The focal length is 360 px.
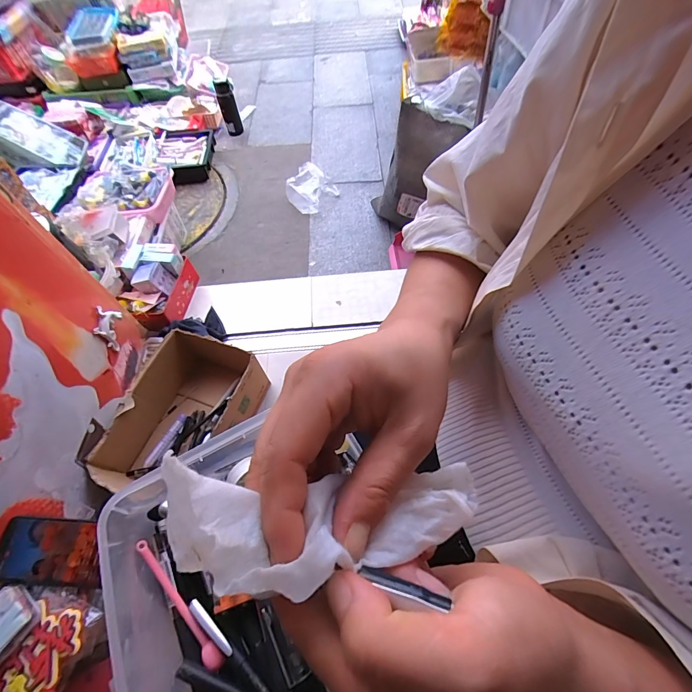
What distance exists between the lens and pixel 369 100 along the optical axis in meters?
1.716

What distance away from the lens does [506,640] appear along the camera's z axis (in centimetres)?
11.5

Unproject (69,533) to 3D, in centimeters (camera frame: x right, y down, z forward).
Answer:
(-37.5, 25.5, 49.2)

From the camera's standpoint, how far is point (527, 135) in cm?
21.0

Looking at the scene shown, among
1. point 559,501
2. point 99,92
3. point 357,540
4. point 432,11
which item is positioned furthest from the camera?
point 432,11

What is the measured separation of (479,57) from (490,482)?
1696mm

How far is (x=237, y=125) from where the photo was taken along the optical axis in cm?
162.2

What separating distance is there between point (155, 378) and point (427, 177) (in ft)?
2.188

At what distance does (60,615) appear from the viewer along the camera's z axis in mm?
452

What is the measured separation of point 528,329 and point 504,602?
13.1cm

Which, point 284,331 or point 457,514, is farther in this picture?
point 284,331

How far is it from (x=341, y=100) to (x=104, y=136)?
104.0cm

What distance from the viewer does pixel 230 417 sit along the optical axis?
0.710m

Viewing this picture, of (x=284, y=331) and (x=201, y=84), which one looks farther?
(x=201, y=84)

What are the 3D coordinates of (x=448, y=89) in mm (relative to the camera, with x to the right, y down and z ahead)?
(277, -690, 974)

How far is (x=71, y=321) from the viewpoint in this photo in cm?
64.9

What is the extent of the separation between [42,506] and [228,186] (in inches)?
48.01

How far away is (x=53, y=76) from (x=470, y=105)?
5.913ft

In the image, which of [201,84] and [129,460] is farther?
[201,84]

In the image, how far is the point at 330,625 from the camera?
135 millimetres

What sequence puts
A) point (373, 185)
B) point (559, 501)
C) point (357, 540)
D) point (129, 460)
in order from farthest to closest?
point (373, 185) → point (129, 460) → point (559, 501) → point (357, 540)

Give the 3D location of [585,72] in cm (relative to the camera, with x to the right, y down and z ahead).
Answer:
(11.8, -13.5, 17.9)

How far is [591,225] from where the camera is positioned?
177 millimetres
